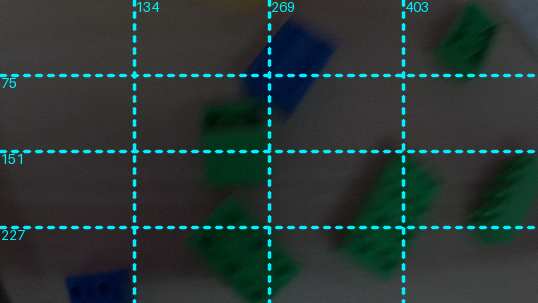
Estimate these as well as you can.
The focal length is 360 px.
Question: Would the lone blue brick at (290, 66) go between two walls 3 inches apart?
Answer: Yes

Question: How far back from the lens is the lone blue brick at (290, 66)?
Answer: 6.9 inches

